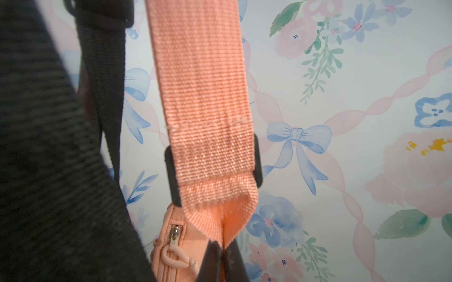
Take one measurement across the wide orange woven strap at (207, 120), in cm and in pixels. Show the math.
Physical size: about 3.5 cm
Endpoints: (167, 126), (251, 115)
Size in the image = sqrt((251 - 167)^2 + (126 - 115)^2) = 85 px
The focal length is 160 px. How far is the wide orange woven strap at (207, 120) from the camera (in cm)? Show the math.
Distance from the camera = focal length * physical size / size in the image = 160 * 3.5 / 85 = 6.6 cm
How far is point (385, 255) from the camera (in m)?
0.319
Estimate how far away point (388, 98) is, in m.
0.307
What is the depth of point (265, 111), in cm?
42.3
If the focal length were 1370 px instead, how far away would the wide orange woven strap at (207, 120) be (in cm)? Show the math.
Distance from the camera = focal length * physical size / size in the image = 1370 * 3.5 / 85 = 56.4 cm
